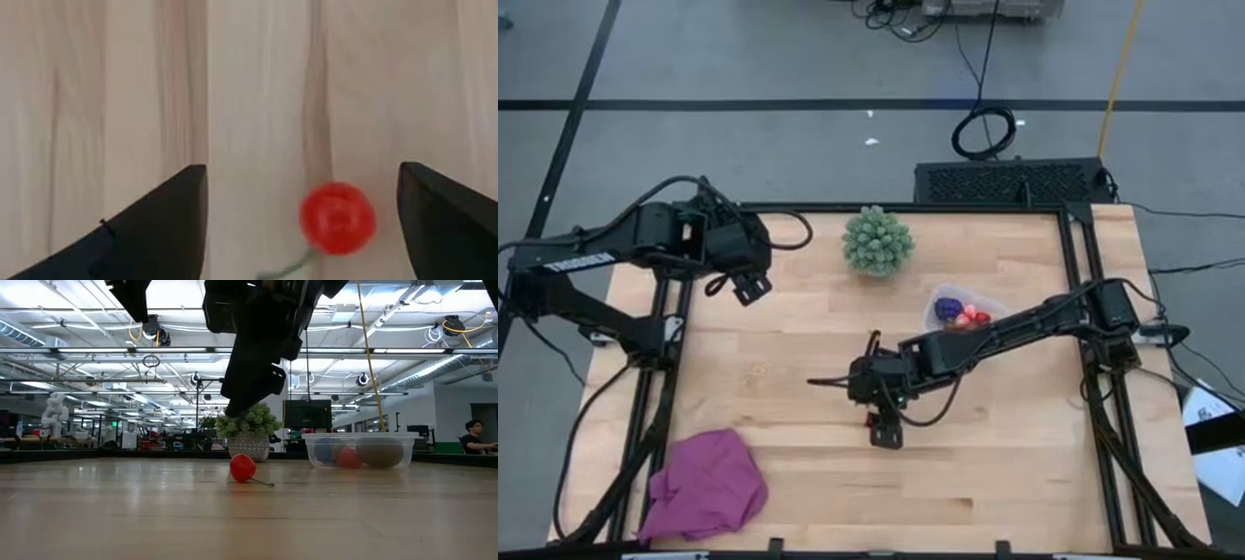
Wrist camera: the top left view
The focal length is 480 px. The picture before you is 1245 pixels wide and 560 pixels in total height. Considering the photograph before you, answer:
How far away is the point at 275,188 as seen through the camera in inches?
7.18

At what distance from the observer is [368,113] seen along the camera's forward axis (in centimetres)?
17.4

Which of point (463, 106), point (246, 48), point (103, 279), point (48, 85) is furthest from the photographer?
point (48, 85)

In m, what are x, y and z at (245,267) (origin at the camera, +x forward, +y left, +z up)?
(0.185, 0.001, -0.047)

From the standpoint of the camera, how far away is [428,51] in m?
0.168

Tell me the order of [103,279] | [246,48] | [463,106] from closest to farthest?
[103,279] → [463,106] → [246,48]

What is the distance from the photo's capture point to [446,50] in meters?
0.167

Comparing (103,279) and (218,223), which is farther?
(218,223)

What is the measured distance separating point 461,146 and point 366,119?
3.3cm

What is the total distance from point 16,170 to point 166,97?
0.078 m

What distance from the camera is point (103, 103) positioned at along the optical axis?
0.205 m

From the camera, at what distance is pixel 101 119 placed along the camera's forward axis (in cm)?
20.4

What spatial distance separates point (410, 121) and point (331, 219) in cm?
4.6

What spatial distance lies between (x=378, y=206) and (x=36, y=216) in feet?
0.469

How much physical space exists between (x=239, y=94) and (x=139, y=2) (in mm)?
61

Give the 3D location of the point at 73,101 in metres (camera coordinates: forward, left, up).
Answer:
(0.209, 0.076, 0.017)

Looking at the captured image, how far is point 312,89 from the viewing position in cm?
18.0

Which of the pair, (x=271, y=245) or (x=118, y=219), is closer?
(x=118, y=219)

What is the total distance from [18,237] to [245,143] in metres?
0.110

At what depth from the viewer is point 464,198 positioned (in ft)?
0.278

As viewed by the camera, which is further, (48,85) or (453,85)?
(48,85)

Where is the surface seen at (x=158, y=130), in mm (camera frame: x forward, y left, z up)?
(197, 36, 4)

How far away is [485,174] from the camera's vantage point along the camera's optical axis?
16.2cm
